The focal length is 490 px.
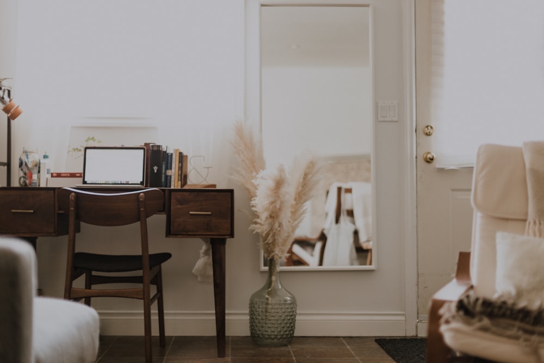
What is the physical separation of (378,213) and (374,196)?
0.10 m

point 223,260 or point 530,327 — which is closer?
point 530,327

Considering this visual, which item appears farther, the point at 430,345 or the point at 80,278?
the point at 80,278

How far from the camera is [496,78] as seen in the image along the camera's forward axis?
2.66 meters

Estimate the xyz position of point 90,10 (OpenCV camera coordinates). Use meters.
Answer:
(-0.98, -0.93, 2.65)

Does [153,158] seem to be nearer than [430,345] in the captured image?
No

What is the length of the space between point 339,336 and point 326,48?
1571 millimetres

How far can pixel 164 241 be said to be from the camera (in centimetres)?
267

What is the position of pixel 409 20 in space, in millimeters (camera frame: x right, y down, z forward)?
(756, -880, 2689)

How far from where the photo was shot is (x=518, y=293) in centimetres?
137

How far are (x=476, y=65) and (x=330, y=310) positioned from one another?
61.1 inches

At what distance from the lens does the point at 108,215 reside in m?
2.04

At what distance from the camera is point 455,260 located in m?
2.65

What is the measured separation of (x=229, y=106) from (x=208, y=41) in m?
0.37

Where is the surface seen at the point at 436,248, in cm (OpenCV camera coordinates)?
(89, 36, 266)

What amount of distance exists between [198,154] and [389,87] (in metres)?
1.11

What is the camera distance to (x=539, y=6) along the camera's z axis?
266 cm

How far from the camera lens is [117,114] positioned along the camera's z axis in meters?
2.67

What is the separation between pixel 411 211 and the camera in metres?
2.66

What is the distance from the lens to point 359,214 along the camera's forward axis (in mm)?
2676

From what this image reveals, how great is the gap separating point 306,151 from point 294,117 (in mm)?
297
